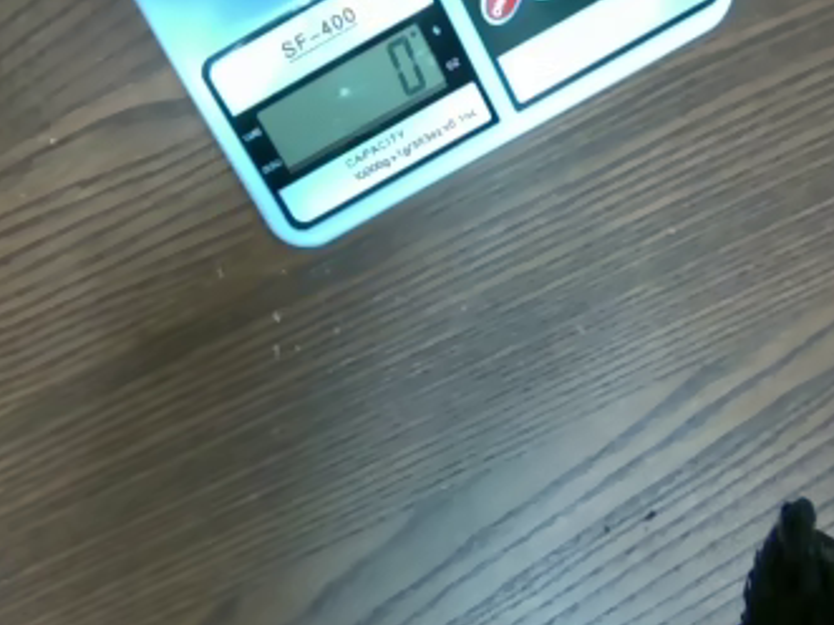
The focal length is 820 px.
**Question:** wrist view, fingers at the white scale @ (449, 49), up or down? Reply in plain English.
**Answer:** In the picture, up.

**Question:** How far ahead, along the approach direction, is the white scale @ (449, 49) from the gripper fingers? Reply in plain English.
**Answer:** The white scale @ (449, 49) is 0.165 m ahead.

